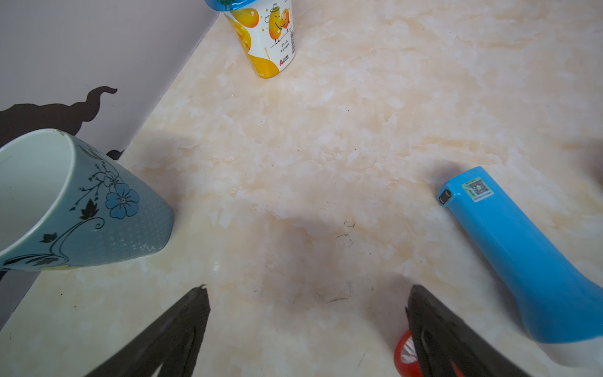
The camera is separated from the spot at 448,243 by 17.2cm.
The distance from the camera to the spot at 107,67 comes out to 29.3cm.
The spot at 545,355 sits 13.7cm from the camera.
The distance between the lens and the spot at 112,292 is 19.8cm.
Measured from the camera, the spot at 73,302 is 20.0cm away.
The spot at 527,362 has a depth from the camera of 13.7cm.
